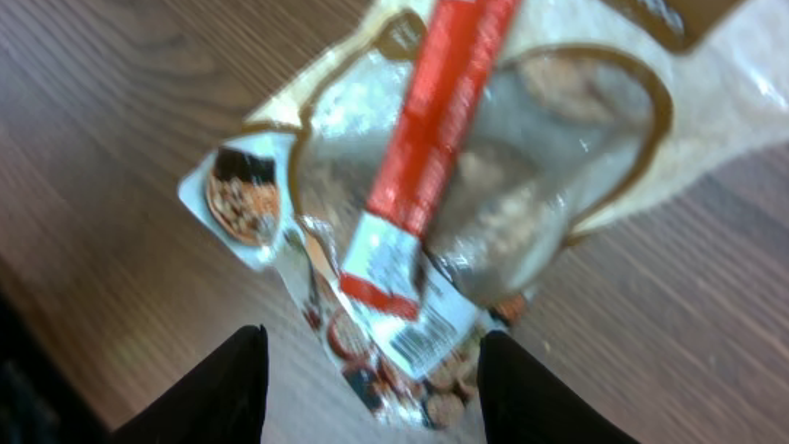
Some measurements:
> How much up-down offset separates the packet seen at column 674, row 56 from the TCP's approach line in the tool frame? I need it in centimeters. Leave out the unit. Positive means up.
5
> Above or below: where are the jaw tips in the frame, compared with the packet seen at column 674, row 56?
below
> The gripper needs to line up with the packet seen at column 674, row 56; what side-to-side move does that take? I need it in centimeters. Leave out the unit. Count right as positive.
9
